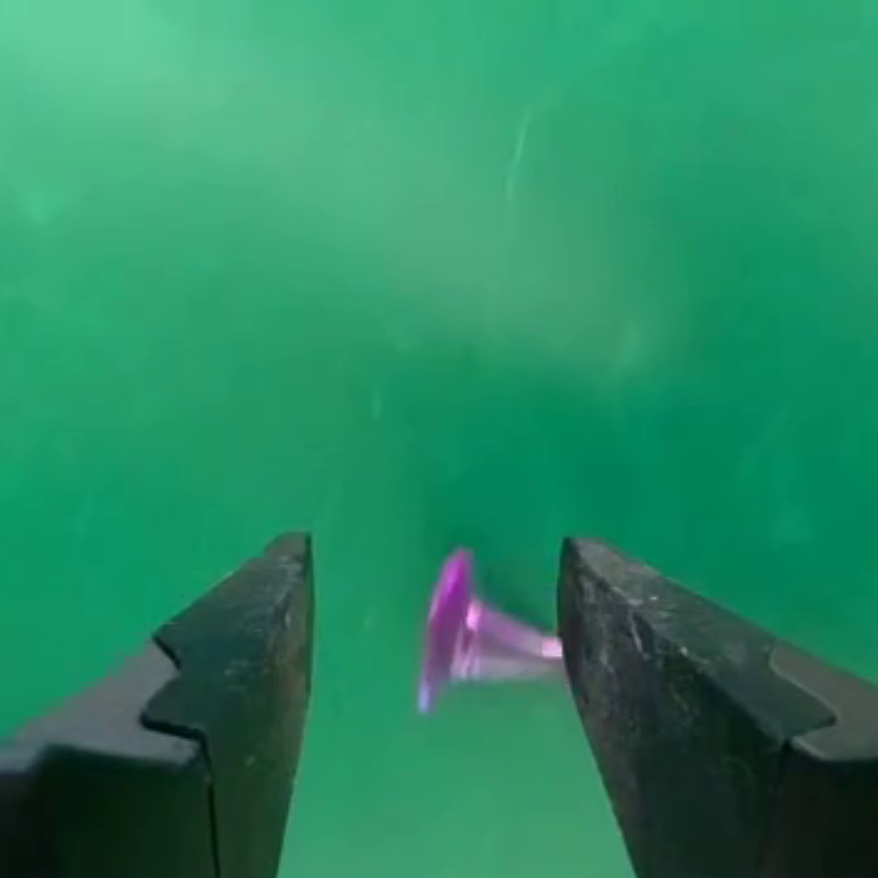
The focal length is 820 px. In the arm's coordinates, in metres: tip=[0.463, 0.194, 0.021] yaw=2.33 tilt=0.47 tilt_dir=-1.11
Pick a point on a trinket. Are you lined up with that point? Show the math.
Trinket: at (473, 637)
Where the gripper would land: (493, 549)
Error right in the image ≈ -0.002 m
Error up in the image ≈ -0.014 m
Image right, in the arm's axes = (cos(yaw), sin(yaw)) = (cos(2.33), sin(2.33)) = (-0.688, 0.725)
Image up, in the arm's axes = (-sin(yaw), cos(yaw)) = (-0.725, -0.688)
Move = error right · image right + error up · image up = -0.002 · (-0.688, 0.725) + (-0.014) · (-0.725, -0.688) = (0.012, 0.008) m
Target = tip + move = (0.463, 0.194) + (0.012, 0.008) = (0.475, 0.202) m
Distance to move = √(0.012² + 0.008²) = 0.014 m
Lined up (within 0.02 m)? 0.014 < 0.02, so yes
